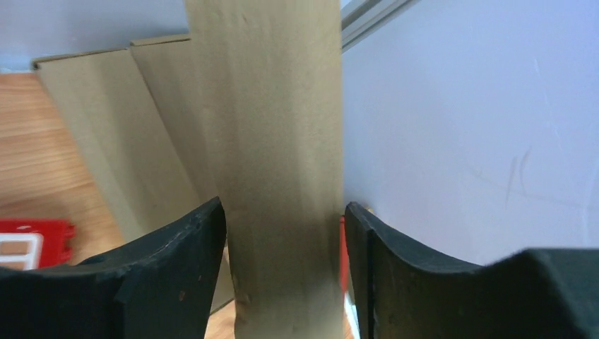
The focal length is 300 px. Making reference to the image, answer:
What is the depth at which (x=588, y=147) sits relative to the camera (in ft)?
0.711

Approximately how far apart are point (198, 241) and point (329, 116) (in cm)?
6.6

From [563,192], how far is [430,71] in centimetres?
14.7

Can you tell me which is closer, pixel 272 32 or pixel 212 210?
pixel 272 32

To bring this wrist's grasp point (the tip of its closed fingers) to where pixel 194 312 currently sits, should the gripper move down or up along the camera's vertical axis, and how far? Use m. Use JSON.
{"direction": "down", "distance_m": 0.032}

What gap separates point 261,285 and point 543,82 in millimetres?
252

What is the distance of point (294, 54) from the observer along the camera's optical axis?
0.342 feet

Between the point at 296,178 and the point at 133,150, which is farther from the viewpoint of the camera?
the point at 133,150

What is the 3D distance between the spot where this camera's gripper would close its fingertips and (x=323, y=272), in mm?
38

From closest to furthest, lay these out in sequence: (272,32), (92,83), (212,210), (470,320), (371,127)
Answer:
(470,320) → (272,32) → (212,210) → (92,83) → (371,127)

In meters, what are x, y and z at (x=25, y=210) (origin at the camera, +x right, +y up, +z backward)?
(-0.200, -0.032, -0.222)

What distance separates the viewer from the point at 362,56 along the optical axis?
0.341 meters

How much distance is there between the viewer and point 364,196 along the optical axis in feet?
1.279

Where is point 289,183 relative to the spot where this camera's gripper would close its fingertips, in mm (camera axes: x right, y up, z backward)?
(3, 12, 33)

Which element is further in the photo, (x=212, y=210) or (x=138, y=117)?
(x=138, y=117)

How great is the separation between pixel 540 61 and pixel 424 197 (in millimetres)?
157

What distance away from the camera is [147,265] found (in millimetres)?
72

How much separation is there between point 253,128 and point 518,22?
0.241 meters

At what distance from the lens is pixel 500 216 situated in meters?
0.273

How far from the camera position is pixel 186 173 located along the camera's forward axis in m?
0.204

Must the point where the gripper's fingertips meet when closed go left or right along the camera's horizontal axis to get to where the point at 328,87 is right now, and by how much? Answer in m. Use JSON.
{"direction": "right", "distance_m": 0.018}

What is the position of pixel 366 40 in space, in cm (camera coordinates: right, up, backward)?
(7.8, 14.0, -33.2)

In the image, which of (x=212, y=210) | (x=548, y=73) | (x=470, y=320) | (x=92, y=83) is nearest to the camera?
(x=470, y=320)

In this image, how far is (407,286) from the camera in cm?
6.5

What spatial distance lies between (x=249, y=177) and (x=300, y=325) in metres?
0.071

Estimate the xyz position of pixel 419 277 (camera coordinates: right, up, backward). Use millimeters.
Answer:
(24, -22, -59)

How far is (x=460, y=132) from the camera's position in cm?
28.1
